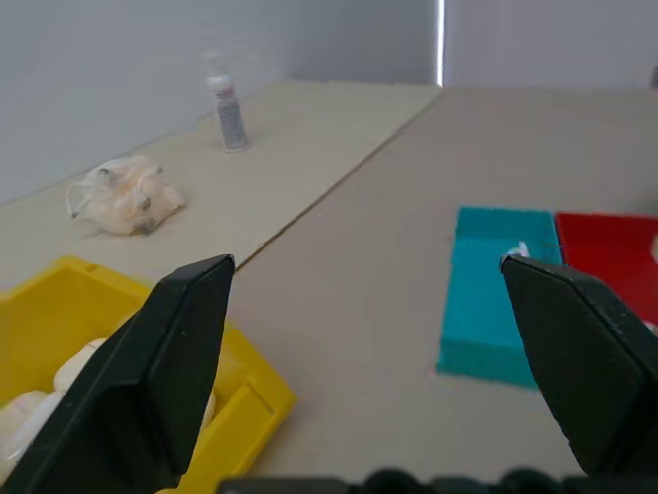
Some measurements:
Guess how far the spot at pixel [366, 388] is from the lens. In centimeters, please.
23.8
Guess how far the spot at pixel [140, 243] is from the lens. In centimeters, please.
40.7
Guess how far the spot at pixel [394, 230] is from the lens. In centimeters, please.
37.0
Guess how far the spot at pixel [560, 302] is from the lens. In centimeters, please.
7.7
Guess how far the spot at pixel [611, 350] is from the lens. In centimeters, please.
6.5
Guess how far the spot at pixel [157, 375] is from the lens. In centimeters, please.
6.1
